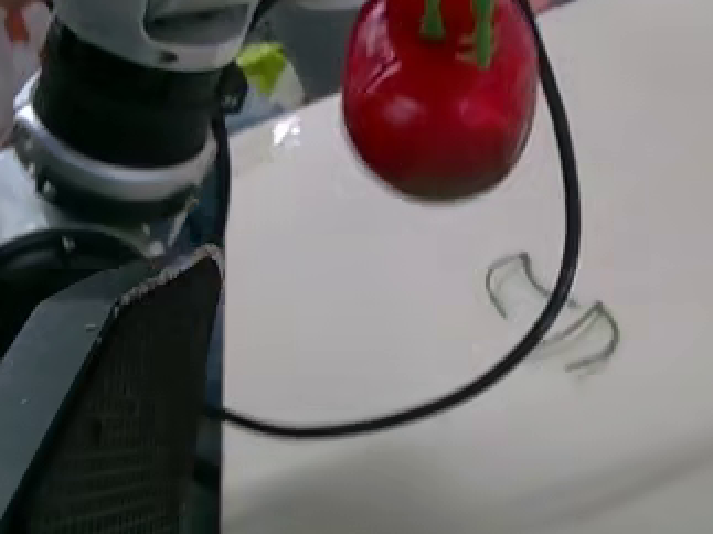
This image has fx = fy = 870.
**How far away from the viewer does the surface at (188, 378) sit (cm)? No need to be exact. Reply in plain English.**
In this image, the depth of the surface at (188, 378) is roughly 9 centimeters.

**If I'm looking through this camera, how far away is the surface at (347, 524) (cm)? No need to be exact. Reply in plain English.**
In camera coordinates, the surface at (347, 524) has a depth of 35 centimeters.

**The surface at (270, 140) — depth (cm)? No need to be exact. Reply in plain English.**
The camera sees the surface at (270, 140) at a depth of 69 centimeters.

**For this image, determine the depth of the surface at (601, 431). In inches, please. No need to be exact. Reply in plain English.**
The depth of the surface at (601, 431) is 13 inches.

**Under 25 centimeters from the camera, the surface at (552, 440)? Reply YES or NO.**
NO

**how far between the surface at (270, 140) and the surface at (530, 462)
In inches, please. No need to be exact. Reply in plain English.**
The surface at (270, 140) and the surface at (530, 462) sit about 16 inches from each other.

